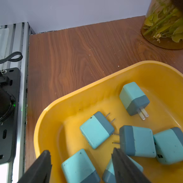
You're looking through the wrist camera. How would you move to aim straight at the yellow box at (86, 92)? Measure in mm. Count right and down as positive. +12, -14
Find the depth of the yellow box at (86, 92). Measure in mm. 176
